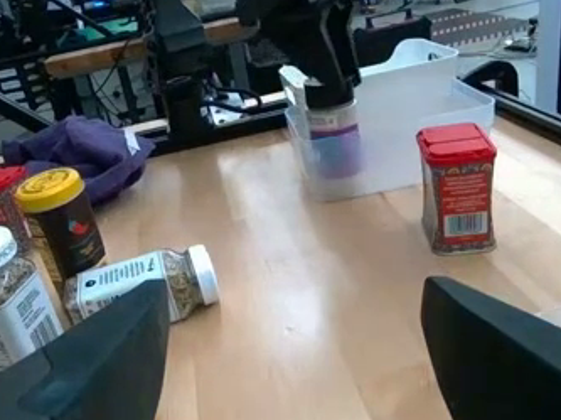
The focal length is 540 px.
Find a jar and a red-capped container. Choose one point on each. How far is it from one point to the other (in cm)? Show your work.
Jar: at (2, 306), depth ≈ 33.7 cm
Red-capped container: at (455, 144), depth ≈ 39.5 cm
Offset in the image plane ≈ 32.3 cm
Depth offset = 39.5 − 33.7 = 5.8 cm
Straight-line distance = √(offset in the image plane² + depth offset²) = √(32.3² + 5.8²) = 32.8 cm
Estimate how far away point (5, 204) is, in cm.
54.3
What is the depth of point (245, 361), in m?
0.359
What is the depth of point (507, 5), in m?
4.302
